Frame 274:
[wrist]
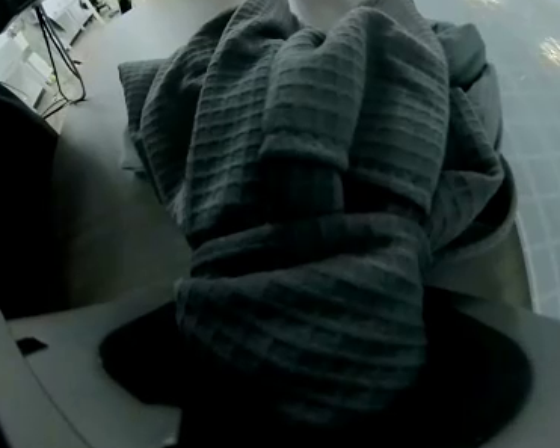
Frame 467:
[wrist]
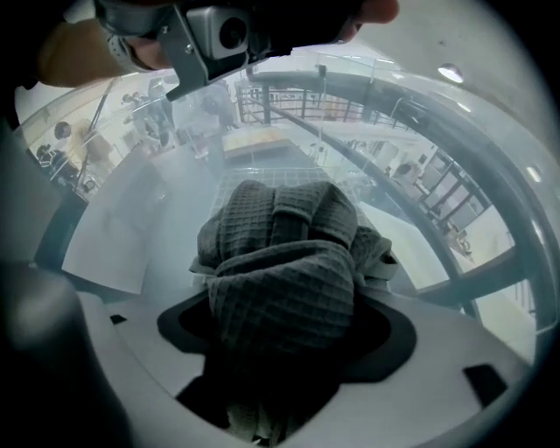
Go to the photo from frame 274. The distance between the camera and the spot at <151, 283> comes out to 158 millimetres.
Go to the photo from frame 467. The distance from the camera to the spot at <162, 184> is 361 millimetres.
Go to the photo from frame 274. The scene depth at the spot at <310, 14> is 189 millimetres.
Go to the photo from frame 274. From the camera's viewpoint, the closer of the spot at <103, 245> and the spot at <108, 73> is the spot at <103, 245>.
